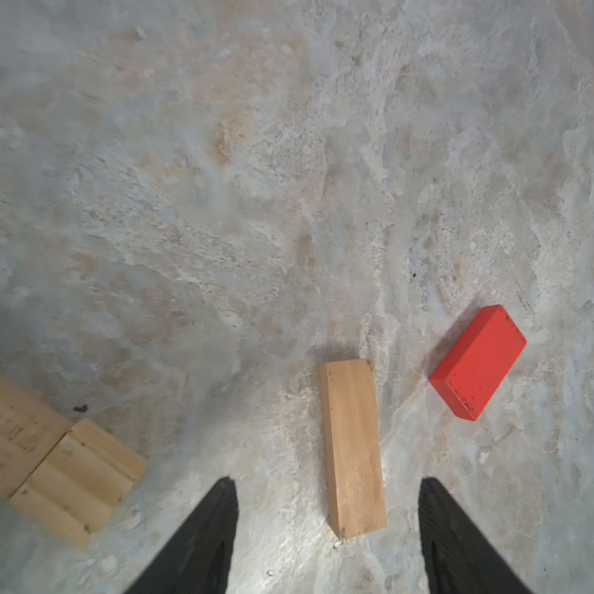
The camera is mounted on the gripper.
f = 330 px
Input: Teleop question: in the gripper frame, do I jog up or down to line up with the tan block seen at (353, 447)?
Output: Go down.
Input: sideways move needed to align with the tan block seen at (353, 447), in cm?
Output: Probably 1.1 cm to the right.
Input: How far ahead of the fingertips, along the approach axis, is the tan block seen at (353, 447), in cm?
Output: Approx. 5.1 cm.
